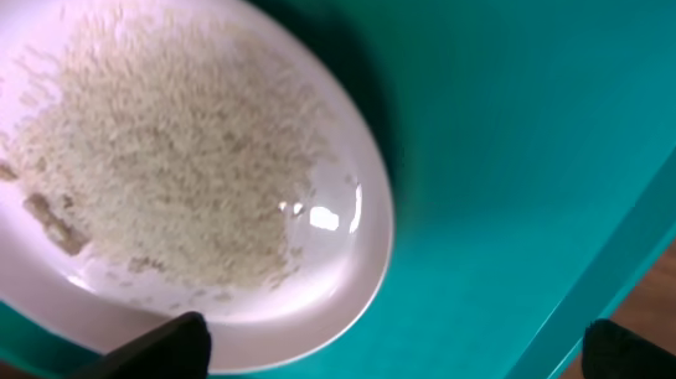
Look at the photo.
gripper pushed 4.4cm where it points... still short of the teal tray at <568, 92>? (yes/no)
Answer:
Yes
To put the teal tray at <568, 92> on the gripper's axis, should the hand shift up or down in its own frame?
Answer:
Up
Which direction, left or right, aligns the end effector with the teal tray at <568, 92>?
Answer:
Right
